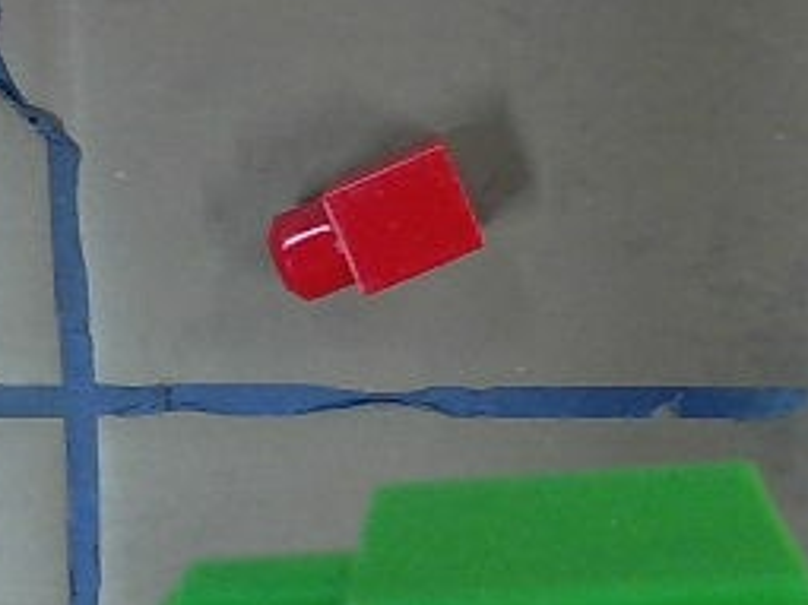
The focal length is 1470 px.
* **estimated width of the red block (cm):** 3
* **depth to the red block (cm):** 40
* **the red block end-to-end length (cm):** 6
